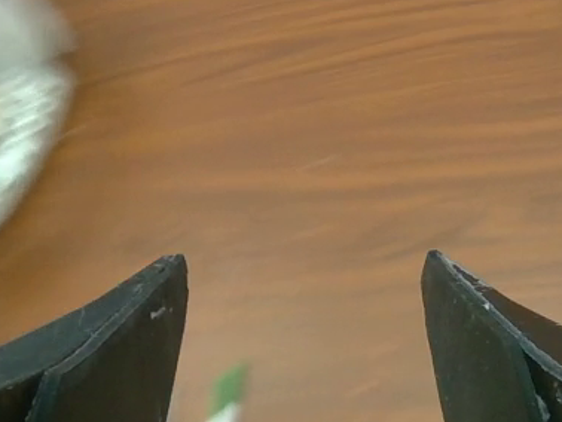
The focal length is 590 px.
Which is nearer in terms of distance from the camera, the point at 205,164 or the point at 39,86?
the point at 205,164

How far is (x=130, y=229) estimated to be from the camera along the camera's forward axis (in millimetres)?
511

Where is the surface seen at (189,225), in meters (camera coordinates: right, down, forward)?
(-0.076, 0.012, 0.494)

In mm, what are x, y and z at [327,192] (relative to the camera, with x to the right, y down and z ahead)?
(37, -15, 464)

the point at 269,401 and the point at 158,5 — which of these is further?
the point at 158,5

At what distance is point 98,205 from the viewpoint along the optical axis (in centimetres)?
53.1

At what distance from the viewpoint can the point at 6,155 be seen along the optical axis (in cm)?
54.6

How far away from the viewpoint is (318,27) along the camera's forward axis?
52.4 cm

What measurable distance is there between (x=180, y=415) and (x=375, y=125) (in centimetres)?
26.9

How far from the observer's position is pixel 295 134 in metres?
0.493

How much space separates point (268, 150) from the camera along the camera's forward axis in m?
0.495

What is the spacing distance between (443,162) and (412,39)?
120 mm

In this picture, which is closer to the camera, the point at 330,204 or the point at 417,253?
the point at 417,253

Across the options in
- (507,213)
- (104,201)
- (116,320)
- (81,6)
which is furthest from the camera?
(81,6)

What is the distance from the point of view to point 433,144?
1.476 feet

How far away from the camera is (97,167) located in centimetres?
54.8

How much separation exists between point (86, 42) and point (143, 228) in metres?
0.232

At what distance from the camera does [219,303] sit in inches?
18.13

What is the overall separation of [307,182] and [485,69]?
16.9 cm

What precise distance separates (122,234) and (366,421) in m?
0.258

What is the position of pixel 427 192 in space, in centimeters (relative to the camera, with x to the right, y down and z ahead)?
(11.1, -1.4, 43.8)

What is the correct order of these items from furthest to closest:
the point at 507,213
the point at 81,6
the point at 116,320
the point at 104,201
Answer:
the point at 81,6 > the point at 104,201 > the point at 507,213 > the point at 116,320

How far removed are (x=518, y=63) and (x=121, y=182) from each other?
353mm
